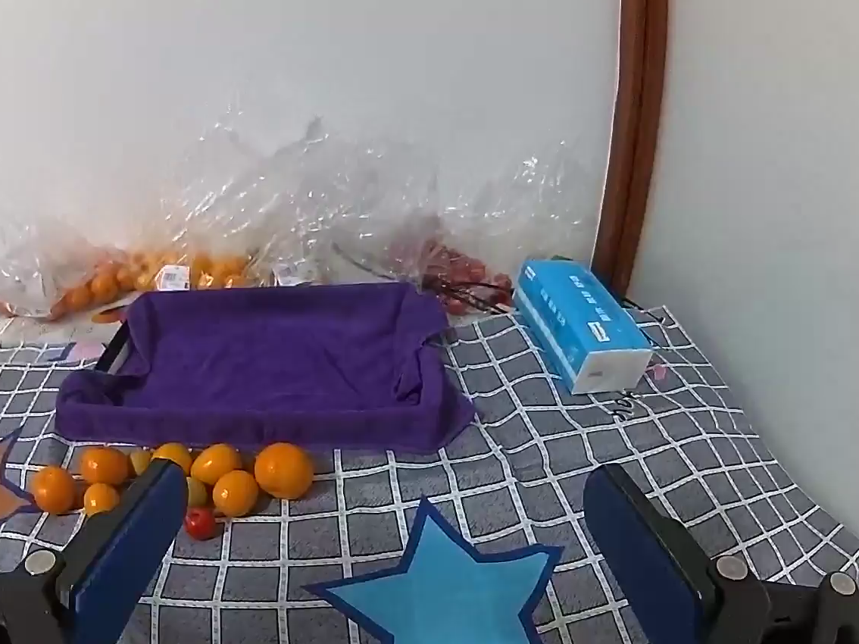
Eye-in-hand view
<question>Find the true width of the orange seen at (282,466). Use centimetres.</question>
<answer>Approximately 4.3 centimeters.</answer>
